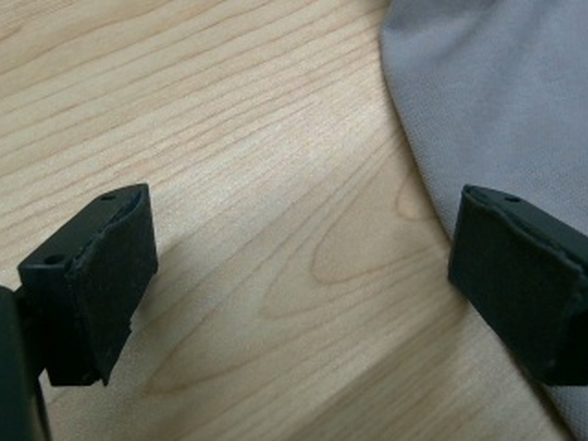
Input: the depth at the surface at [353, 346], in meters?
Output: 0.12
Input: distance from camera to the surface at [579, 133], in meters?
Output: 0.16
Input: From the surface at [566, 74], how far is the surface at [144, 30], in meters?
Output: 0.17
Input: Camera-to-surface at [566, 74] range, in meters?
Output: 0.16
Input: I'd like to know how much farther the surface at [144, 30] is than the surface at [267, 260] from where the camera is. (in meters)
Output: 0.03
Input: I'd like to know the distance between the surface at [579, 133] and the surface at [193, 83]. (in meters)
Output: 0.15
